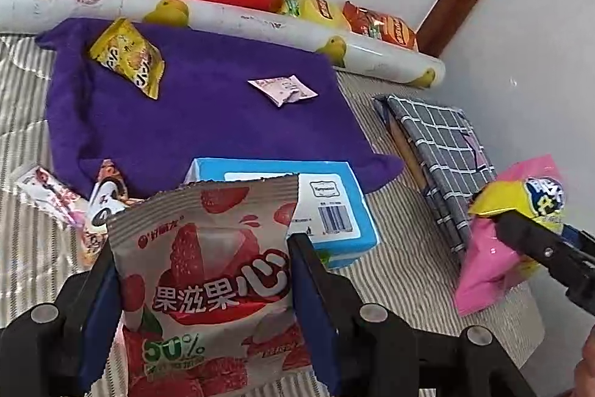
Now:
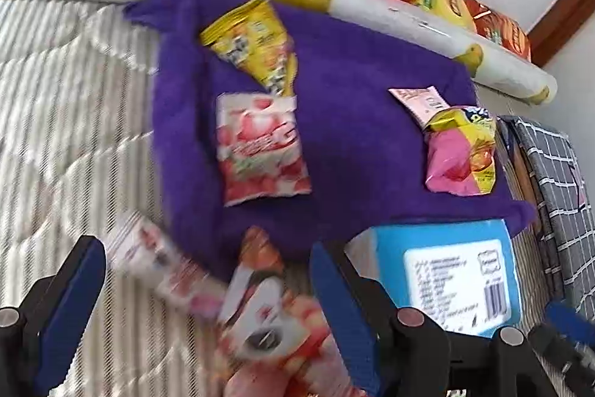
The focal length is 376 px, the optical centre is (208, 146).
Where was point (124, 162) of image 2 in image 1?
[31, 137]
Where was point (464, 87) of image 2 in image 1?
[325, 74]
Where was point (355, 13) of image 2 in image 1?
[210, 24]
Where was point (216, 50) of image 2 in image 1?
[100, 61]
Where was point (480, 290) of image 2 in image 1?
[314, 209]
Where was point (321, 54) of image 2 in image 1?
[187, 59]
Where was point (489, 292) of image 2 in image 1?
[326, 212]
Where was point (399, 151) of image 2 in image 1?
[254, 122]
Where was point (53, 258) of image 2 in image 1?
out of view
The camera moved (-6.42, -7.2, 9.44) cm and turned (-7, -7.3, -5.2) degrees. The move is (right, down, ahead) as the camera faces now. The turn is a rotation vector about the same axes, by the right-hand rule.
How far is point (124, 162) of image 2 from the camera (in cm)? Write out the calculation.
In image 1: (31, 137)
Lens distortion: too large to triangulate
Estimated depth ≈ 23.9 cm
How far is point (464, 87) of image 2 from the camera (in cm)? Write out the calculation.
In image 1: (325, 74)
Lens distortion: too large to triangulate
Estimated depth ≈ 35.1 cm
